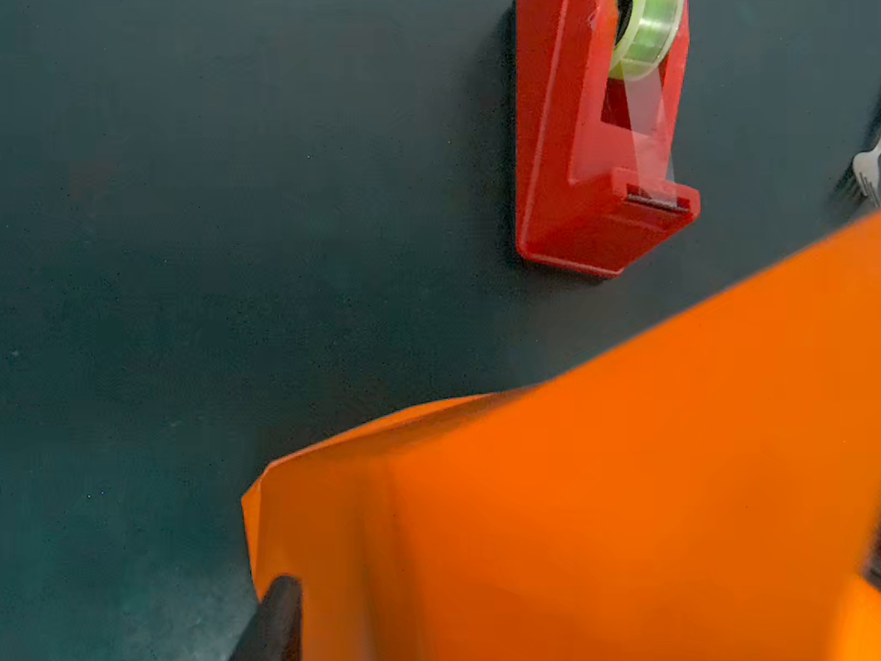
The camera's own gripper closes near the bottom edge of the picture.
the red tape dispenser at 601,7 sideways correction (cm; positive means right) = 10.2
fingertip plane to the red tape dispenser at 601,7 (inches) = 8.4
